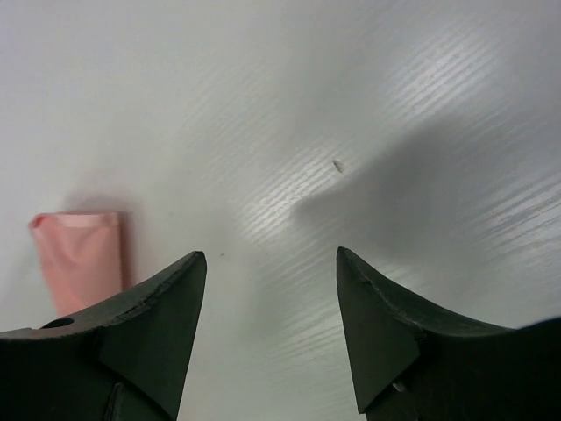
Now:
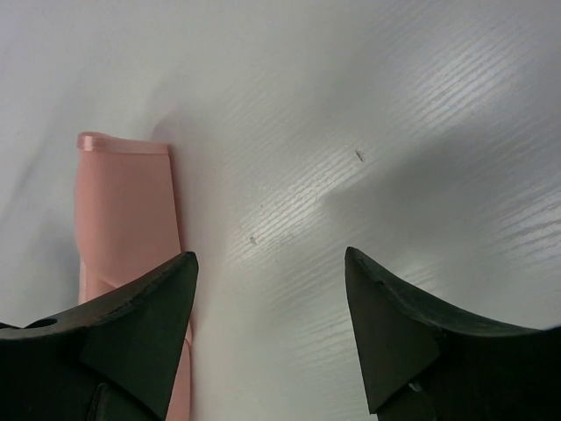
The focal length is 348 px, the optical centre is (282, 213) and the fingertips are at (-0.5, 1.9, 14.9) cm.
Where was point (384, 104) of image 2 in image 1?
[363, 108]
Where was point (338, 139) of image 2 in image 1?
[314, 147]
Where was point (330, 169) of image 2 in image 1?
[305, 181]
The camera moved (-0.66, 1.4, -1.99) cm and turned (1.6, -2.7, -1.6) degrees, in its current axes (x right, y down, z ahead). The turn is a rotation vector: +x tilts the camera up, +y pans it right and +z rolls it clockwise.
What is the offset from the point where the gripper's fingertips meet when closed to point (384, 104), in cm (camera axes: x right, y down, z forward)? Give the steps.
Match in image 1: (363, 108)
Lens distortion: small
Corrected for the turn = (363, 108) rotated by (-1.6, 2.7, 1.6) degrees = (383, 120)
Disparity in y = 120 - 104 = 16 px
Pixels from centre = 120 - 213 = -93 px
Depth = (focal length * move down - pixels from centre * move ahead) / disparity = (348 * 1.4 - (-93) * (-1.99)) / 16 = (487.2 - 185.07) / 16 = 302.13 / 16 = 18.9 cm
Right of the camera = (x - centre x) * depth / focal length = (384 - 282) * 18.9 / 348 = 5.5 cm
Down from the camera = (y - centre y) * depth / focal length = (104 - 213) * 18.9 / 348 = -5.9 cm
Offset = (right, down, depth) - fingertips = (5.5, -5.9, 18.9) - (-0.5, 1.9, 14.9) = (6.0, -7.8, 4.0) cm
Would the fingertips close on that exact spot? no
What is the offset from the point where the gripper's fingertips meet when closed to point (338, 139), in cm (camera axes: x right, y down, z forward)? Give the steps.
Match in image 1: (314, 147)
Lens distortion: small
Corrected for the turn = (314, 147) rotated by (-1.6, 2.7, 1.6) degrees = (332, 158)
Disparity in y = 158 - 139 = 19 px
Pixels from centre = 158 - 213 = -55 px
Depth = (focal length * move down - pixels from centre * move ahead) / disparity = (348 * 1.4 - (-55) * (-1.99)) / 19 = (487.2 - 109.45) / 19 = 377.75 / 19 = 19.9 cm
Right of the camera = (x - centre x) * depth / focal length = (338 - 282) * 19.9 / 348 = 3.2 cm
Down from the camera = (y - centre y) * depth / focal length = (139 - 213) * 19.9 / 348 = -4.2 cm
Offset = (right, down, depth) - fingertips = (3.2, -4.2, 19.9) - (-0.5, 1.9, 14.9) = (3.7, -6.1, 5.0) cm
Would the fingertips close on that exact spot? no
